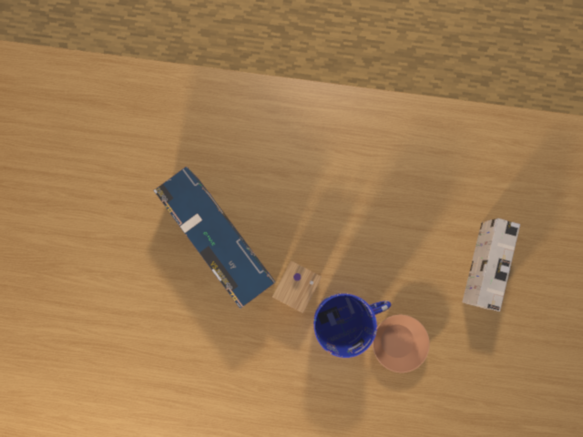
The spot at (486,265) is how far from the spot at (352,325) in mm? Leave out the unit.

256

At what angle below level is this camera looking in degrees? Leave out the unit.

84

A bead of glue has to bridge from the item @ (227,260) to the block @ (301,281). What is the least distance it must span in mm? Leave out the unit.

7

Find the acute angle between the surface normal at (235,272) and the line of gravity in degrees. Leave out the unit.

0

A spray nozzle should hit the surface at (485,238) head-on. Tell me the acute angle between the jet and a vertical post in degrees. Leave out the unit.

90

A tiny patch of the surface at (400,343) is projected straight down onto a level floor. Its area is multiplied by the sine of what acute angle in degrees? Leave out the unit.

90

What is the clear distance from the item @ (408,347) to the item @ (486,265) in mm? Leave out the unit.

88

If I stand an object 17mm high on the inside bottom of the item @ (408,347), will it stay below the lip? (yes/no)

yes

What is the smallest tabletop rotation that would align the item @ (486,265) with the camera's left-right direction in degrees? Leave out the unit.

75

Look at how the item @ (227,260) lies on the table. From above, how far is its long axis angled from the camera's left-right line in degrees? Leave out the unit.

53

